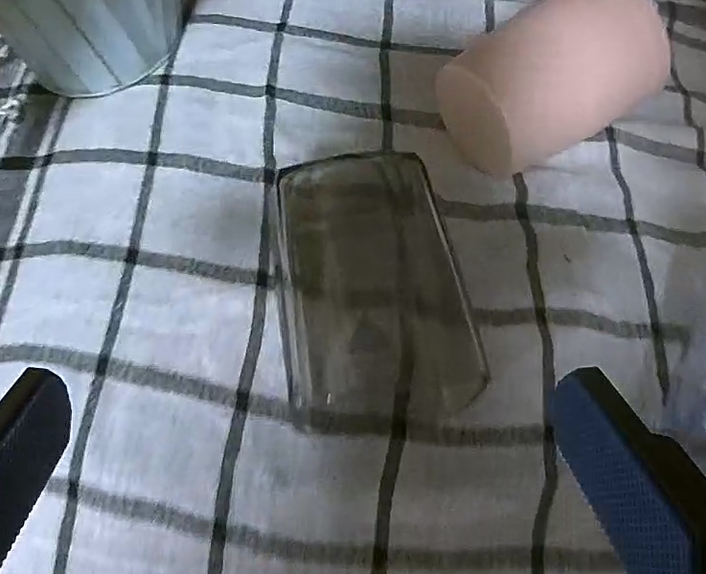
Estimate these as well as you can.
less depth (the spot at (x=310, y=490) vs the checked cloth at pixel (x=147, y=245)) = the spot at (x=310, y=490)
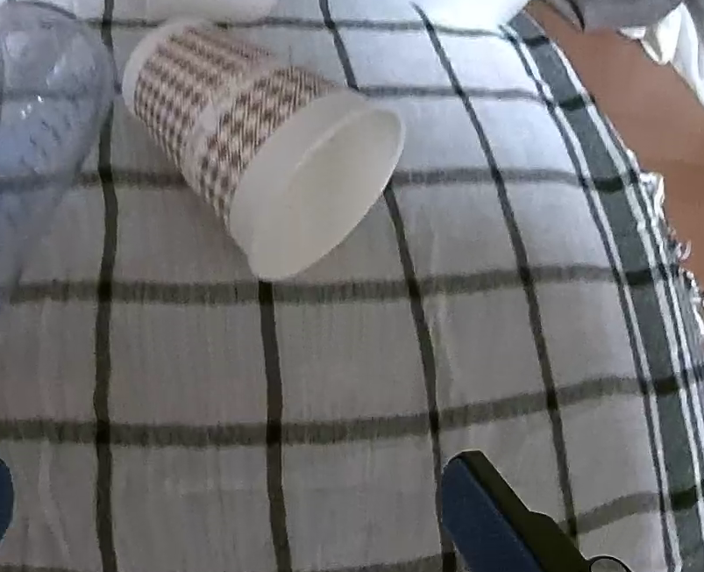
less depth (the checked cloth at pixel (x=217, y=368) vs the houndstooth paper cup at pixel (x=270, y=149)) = the houndstooth paper cup
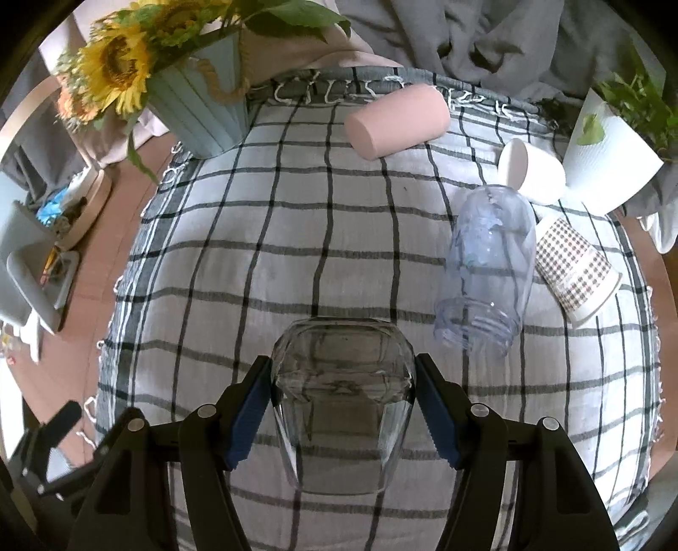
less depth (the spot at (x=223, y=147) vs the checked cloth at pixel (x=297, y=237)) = the checked cloth at pixel (x=297, y=237)
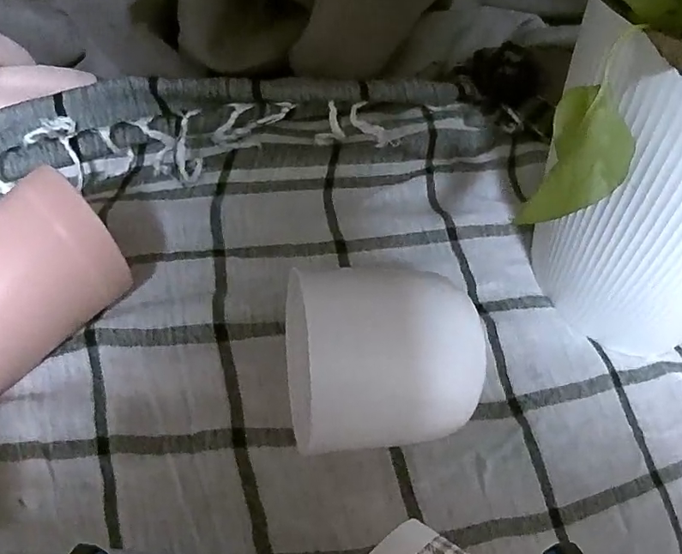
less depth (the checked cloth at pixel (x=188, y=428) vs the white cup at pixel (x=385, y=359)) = the white cup
